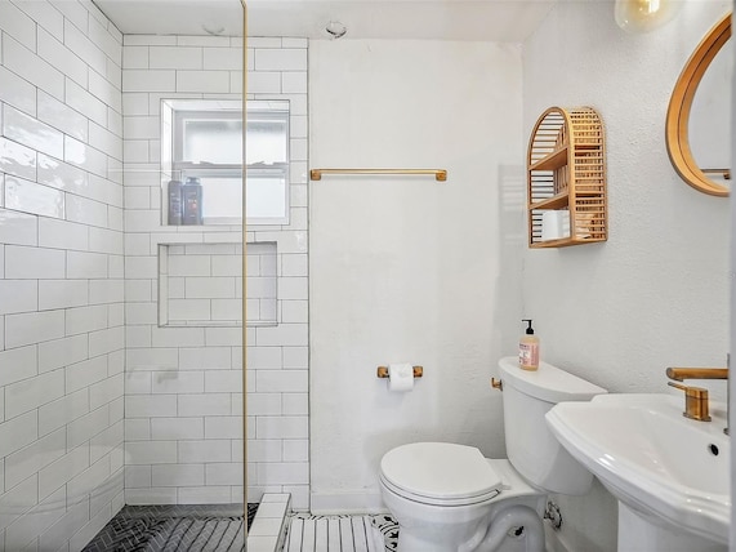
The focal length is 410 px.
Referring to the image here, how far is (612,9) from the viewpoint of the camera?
4.28 feet

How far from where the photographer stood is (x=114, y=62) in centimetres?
128

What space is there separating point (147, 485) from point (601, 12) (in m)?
2.15

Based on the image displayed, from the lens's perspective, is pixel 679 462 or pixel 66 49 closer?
pixel 679 462

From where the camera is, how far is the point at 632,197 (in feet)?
3.98

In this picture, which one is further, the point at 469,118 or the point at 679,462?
the point at 469,118

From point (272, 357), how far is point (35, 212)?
1108 mm

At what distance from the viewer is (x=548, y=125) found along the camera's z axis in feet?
5.53

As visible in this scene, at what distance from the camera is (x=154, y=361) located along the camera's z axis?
1383mm

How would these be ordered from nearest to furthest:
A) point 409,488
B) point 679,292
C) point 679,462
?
1. point 679,462
2. point 679,292
3. point 409,488

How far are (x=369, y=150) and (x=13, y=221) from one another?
4.46 ft

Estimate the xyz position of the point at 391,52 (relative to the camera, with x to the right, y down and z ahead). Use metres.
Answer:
(0.11, -1.04, 1.91)

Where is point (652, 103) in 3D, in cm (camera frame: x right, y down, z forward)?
(77, -46, 112)

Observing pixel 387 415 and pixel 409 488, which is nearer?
pixel 409 488

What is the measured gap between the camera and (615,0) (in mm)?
1219

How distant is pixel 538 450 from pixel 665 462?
0.50 m

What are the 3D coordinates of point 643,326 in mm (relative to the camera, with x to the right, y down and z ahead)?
(779, 144, 1176)

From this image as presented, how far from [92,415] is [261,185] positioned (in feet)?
3.82

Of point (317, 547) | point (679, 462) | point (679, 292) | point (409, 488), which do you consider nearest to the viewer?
point (679, 462)

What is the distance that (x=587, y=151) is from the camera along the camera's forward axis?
1.33 m

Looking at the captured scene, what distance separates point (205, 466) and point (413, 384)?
0.90m

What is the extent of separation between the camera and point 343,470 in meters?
1.90

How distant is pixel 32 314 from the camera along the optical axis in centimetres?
96
